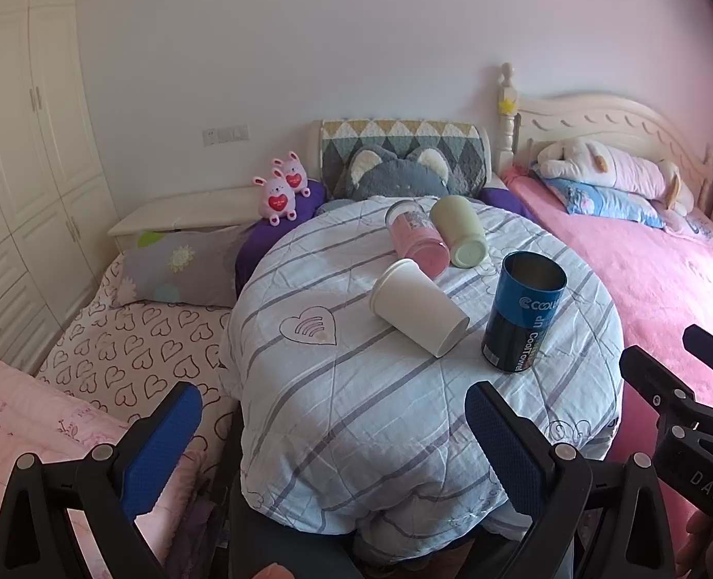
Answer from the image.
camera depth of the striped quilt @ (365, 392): 29.0 centimetres.
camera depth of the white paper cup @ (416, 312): 31.4 centimetres.
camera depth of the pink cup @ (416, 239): 40.4 centimetres.
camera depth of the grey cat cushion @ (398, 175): 107.4 centimetres.
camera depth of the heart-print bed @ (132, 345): 90.1 centimetres.
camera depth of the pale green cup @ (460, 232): 43.1 centimetres.
